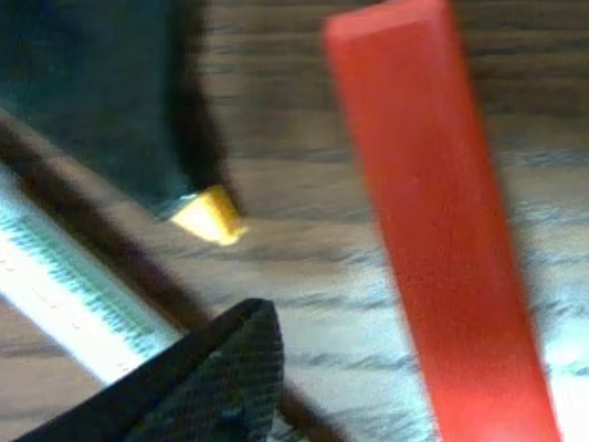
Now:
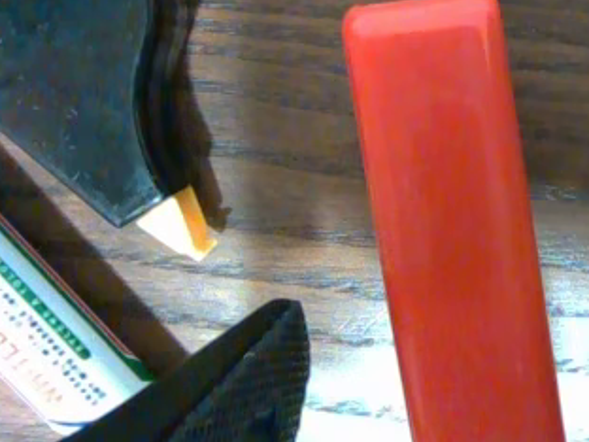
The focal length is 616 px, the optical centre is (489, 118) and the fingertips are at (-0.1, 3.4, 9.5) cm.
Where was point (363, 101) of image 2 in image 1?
[346, 100]
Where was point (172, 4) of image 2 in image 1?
[183, 35]
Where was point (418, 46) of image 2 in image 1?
[384, 44]
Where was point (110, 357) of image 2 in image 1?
[169, 334]
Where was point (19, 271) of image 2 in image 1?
[89, 267]
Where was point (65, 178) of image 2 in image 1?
[114, 187]
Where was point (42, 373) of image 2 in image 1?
[114, 352]
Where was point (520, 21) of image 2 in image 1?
[477, 15]
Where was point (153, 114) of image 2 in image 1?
[178, 128]
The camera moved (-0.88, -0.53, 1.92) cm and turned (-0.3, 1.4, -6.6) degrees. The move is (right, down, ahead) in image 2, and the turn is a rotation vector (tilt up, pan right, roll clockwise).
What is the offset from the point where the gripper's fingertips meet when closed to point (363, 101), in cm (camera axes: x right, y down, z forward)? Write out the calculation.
Same point in image 1: (346, 100)
Lens distortion: small
Corrected for the turn = (346, 100) rotated by (0.3, -1.4, 6.6) degrees = (333, 79)
Parallax in x = 333 − 363 = -30 px
Pixels from centre = 333 − 489 = -156 px
Depth = (focal length × move right − pixels from centre × move ahead) ÷ parallax = (616 × (-0.88) − (-156) × 1.92) ÷ (-30) = (-542.08 − (-299.52)) ÷ (-30) = -242.56 ÷ (-30) = 8.1 cm
Right of the camera = (x − centre x) × depth ÷ focal length = (363 − 489) × 8.1 ÷ 616 = -1.7 cm
Down from the camera = (y − centre y) × depth ÷ focal length = (101 − 118) × 8.1 ÷ 616 = -0.2 cm
From the fingertips = (right, down, depth) − fingertips = (-1.7, -0.2, 8.1) − (-0.1, 3.4, 9.5) = (-1.6, -3.6, -1.4) cm
Between the fingers? no
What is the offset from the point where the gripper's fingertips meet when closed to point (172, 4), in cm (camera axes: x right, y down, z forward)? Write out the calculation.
Same point in image 1: (183, 35)
Lens distortion: small
Corrected for the turn = (183, 35) rotated by (0.3, -1.4, 6.6) degrees = (176, -5)
Parallax in y = -5 − 4 = -9 px, too small to triangulate
Depth by eye ≈ 10.1 cm
Right of the camera = (x − centre x) × depth ÷ focal length = (172 − 489) × 10.1 ÷ 616 = -5.2 cm
Down from the camera = (y − centre y) × depth ÷ focal length = (4 − 118) × 10.1 ÷ 616 = -1.9 cm
From the fingertips = (right, down, depth) − fingertips = (-5.2, -1.9, 10.1) − (-0.1, 3.4, 9.5) = (-5.1, -5.3, 0.6) cm
Between the fingers? no
